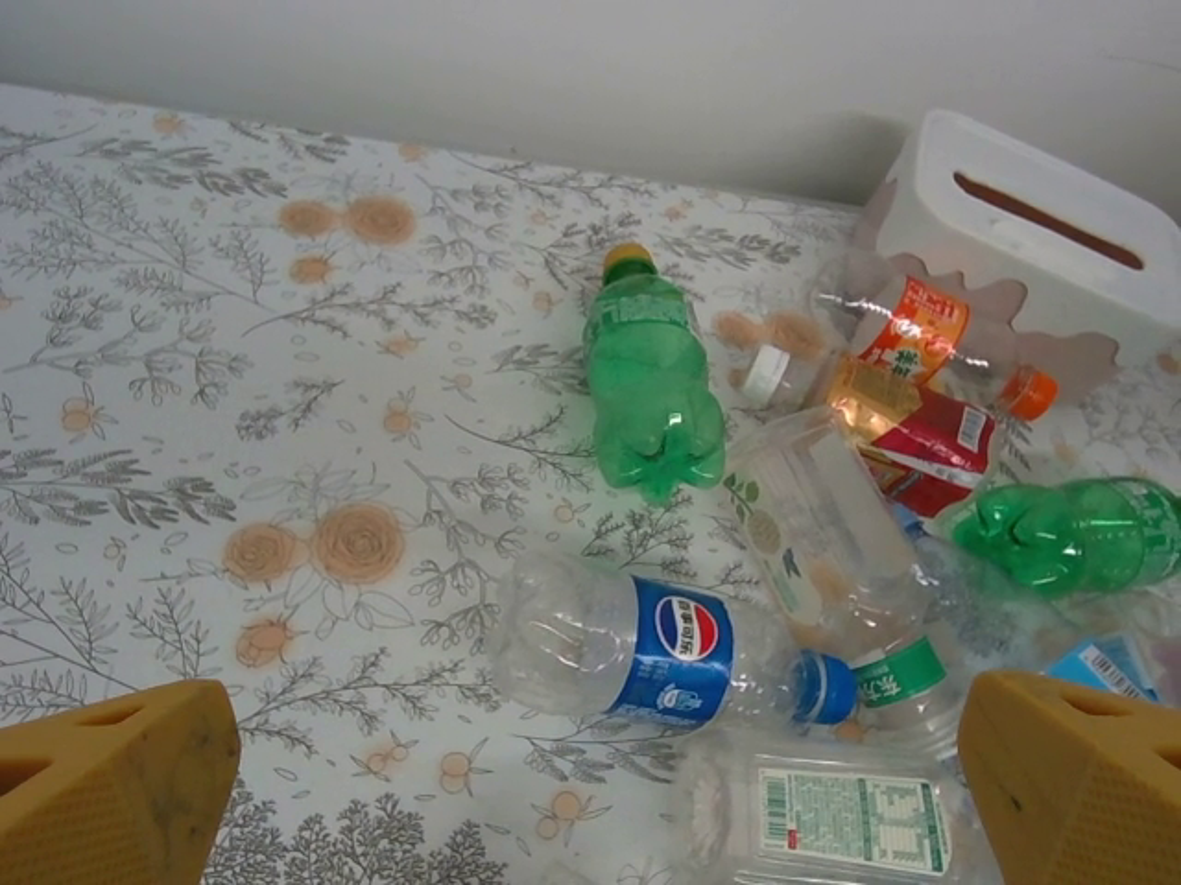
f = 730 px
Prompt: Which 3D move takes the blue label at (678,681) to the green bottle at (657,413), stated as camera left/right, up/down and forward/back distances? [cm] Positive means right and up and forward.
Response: (-0.3, +10.3, +5.0)

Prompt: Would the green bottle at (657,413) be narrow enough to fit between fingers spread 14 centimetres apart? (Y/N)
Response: Y

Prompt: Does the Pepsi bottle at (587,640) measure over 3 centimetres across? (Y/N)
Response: Y

